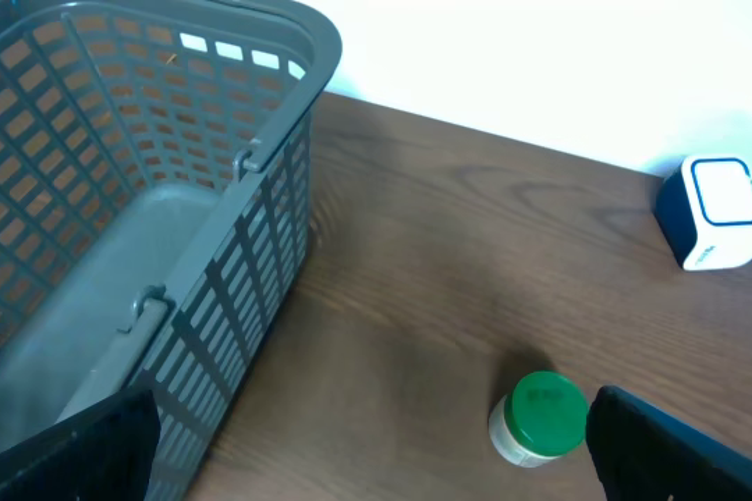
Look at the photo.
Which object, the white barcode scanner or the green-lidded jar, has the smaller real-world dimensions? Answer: green-lidded jar
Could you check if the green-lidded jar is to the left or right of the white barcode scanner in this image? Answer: left
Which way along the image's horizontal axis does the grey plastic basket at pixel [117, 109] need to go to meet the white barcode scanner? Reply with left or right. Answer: right
